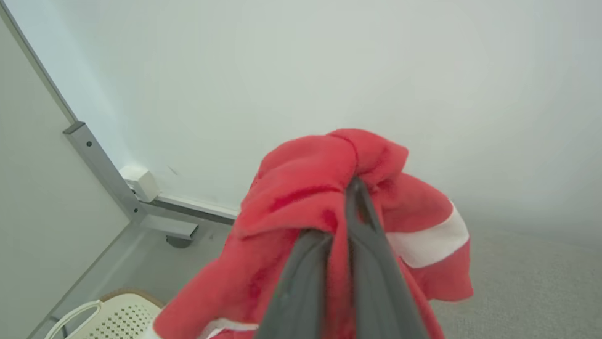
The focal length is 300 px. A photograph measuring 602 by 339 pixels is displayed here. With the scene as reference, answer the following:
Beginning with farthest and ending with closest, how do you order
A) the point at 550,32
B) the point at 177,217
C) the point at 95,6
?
the point at 177,217 → the point at 95,6 → the point at 550,32

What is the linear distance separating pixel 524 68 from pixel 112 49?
27.89 inches

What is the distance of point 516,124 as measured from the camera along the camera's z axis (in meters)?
0.406

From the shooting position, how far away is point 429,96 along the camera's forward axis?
43.3 cm

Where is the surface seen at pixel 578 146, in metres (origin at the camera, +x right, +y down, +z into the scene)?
(0.407, -0.035, 0.387)

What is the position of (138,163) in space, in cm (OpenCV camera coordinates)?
(-40.6, -1.6, 79.4)

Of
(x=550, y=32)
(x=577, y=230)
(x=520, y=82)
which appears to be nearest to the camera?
(x=550, y=32)

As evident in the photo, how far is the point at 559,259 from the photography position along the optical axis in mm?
338

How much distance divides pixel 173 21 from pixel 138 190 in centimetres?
45.8

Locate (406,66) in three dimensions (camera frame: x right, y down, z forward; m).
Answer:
(0.153, -0.150, 0.423)

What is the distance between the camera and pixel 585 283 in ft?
1.006

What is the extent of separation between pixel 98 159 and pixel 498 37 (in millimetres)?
781

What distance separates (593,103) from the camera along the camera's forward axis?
1.152ft

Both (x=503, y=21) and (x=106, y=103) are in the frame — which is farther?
(x=106, y=103)

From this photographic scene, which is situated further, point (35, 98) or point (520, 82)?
point (35, 98)

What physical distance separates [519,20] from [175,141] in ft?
2.177

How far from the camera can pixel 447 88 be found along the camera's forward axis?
0.417 metres

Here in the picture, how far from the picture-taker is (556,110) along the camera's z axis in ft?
1.226

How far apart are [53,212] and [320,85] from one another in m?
0.570

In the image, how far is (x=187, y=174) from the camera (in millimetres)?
753

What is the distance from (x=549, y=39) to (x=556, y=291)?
12.10 inches

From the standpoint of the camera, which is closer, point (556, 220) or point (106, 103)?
point (556, 220)

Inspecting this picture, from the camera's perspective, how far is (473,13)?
356 mm
